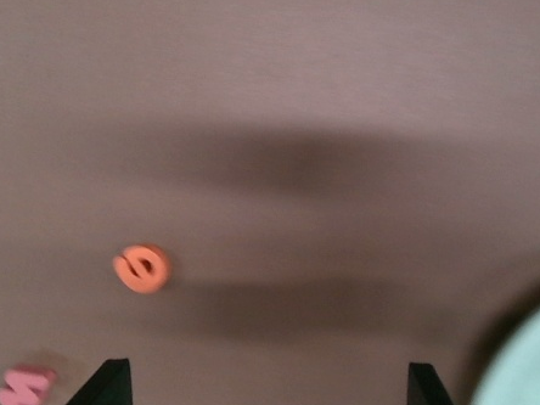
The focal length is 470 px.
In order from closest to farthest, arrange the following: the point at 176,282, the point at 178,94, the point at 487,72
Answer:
the point at 487,72 < the point at 178,94 < the point at 176,282

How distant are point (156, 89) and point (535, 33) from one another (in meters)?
0.186

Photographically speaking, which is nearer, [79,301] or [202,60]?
[202,60]

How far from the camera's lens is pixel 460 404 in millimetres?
252

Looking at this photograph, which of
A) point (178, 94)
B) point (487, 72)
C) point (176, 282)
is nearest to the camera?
point (487, 72)

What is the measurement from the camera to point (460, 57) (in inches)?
8.60

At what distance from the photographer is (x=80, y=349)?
277 mm

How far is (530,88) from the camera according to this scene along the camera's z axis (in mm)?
217

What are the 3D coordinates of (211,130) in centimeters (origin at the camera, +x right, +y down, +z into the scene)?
(-3.0, -3.6, 24.2)

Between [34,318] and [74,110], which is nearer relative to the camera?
[74,110]

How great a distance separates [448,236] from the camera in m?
0.236

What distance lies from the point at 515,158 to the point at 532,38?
0.188ft

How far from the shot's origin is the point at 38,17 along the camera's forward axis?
0.243 m

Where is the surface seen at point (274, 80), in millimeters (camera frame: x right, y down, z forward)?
(2, -60, 233)

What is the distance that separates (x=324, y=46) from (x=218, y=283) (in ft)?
0.443

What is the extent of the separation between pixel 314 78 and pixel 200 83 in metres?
0.057

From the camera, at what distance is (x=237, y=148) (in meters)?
0.242

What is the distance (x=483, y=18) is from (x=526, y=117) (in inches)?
2.03

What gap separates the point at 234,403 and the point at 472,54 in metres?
0.226

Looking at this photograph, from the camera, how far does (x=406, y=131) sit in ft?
0.750

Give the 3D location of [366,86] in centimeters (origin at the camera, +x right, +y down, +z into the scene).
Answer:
(4.7, -5.7, 22.7)

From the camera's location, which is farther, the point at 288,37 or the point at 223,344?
the point at 223,344

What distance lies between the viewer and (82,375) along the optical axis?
28.1 cm
